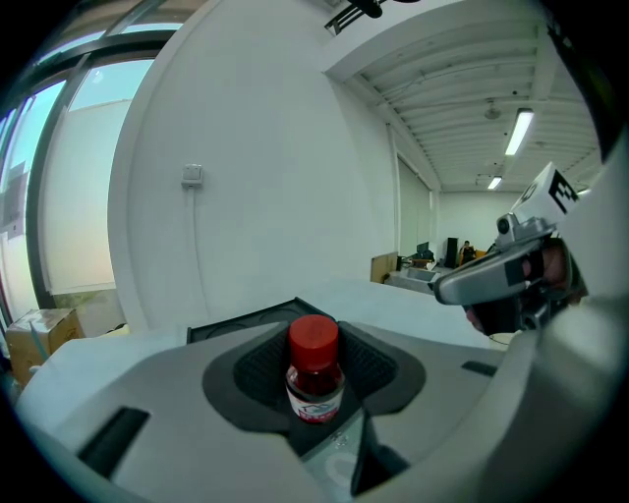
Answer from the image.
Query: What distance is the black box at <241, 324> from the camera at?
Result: around 24.7 centimeters
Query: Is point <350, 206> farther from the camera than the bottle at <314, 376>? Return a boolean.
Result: true
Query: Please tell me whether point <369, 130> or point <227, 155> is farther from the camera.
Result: point <369, 130>
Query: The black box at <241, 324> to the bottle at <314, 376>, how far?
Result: around 21.6 centimeters
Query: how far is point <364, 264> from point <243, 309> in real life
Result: around 101.8 centimeters
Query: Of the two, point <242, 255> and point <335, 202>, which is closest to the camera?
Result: point <242, 255>
